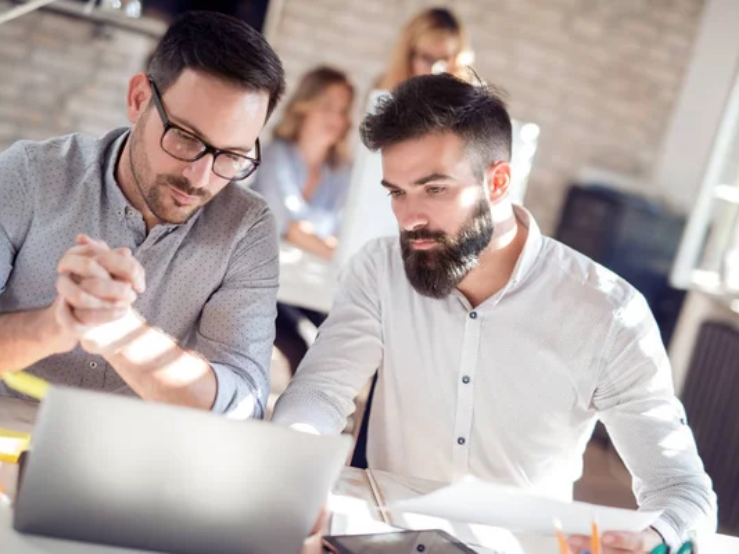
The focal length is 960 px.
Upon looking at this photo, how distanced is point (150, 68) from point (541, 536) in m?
0.93

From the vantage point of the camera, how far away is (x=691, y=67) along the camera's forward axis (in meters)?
5.35

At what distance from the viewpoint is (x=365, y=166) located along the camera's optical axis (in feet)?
8.32

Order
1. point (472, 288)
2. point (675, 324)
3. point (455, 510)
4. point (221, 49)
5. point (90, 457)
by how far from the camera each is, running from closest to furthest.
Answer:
point (90, 457) < point (455, 510) < point (221, 49) < point (472, 288) < point (675, 324)

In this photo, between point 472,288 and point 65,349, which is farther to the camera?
point 472,288

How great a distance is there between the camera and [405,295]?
173cm

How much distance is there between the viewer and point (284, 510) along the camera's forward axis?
1.00 metres

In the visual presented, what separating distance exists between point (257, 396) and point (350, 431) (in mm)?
396

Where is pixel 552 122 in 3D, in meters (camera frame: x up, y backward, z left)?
(0.85, -5.31, -1.01)

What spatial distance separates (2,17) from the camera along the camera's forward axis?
2484 millimetres

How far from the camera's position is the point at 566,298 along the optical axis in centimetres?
171

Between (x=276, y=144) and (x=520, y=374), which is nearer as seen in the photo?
(x=520, y=374)

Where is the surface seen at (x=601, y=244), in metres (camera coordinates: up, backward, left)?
(0.16, -4.83, -1.16)

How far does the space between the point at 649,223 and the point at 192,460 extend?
417 centimetres

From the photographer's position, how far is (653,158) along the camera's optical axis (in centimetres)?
542

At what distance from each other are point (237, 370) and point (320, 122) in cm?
237

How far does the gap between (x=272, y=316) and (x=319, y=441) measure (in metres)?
0.66

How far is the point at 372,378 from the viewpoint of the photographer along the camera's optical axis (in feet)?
5.91

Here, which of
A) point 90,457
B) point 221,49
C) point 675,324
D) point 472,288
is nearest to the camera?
point 90,457

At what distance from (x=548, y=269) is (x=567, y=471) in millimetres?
374

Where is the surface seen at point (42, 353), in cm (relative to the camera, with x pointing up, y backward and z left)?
(-10, -129, 44)

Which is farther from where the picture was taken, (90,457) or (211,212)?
(211,212)

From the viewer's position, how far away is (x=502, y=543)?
130 centimetres
